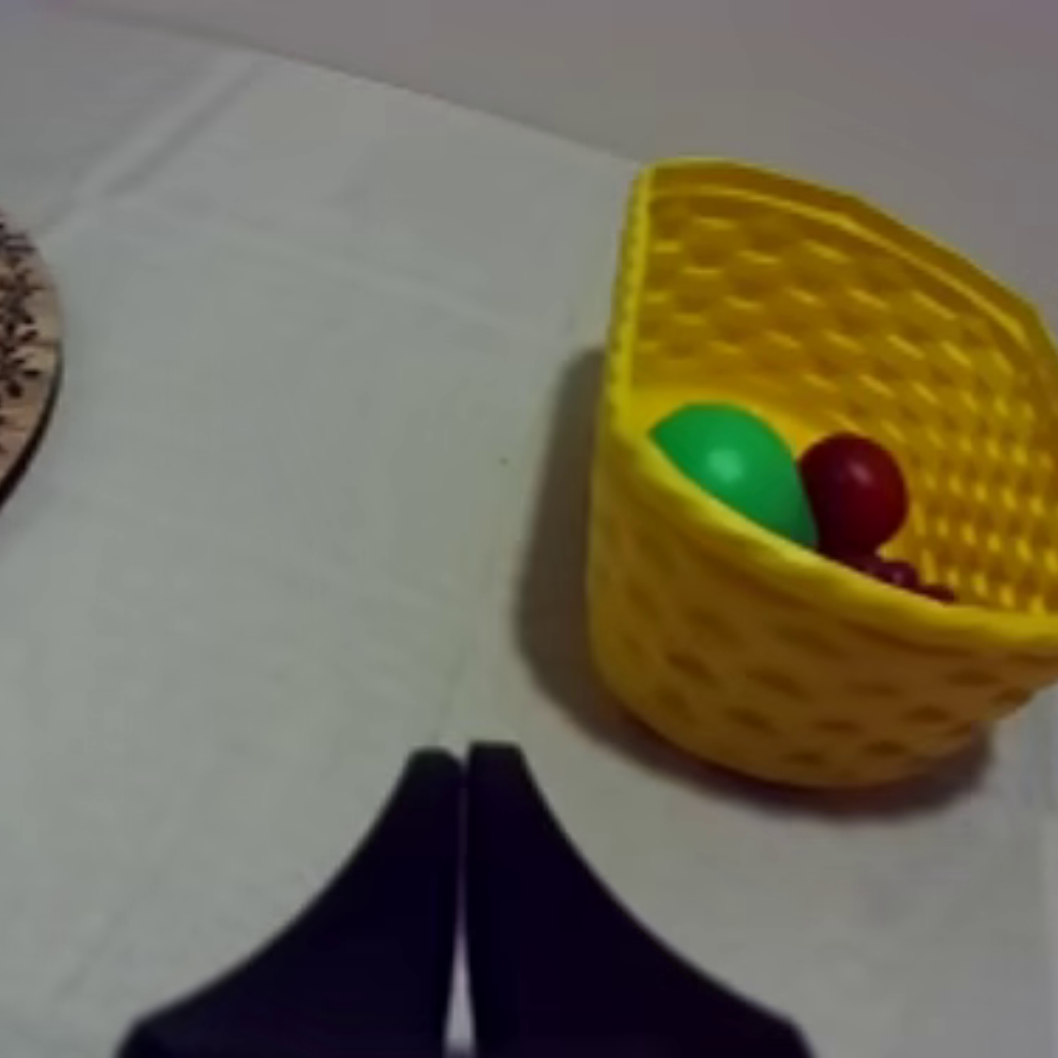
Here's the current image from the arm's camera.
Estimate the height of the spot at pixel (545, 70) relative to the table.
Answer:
Its height is 0.03 m.
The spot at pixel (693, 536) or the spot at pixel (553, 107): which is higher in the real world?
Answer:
The spot at pixel (693, 536) is higher.
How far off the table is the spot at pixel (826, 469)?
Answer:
Its height is 0.04 m.
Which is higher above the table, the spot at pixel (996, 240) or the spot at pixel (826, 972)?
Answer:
The spot at pixel (996, 240) is higher.
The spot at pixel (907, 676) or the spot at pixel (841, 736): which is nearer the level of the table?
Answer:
It's the spot at pixel (841, 736).
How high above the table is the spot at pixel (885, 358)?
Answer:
Its height is 0.05 m.
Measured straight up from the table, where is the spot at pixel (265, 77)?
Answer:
It's 0.00 m up.
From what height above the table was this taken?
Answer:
The camera is at 0.26 m.
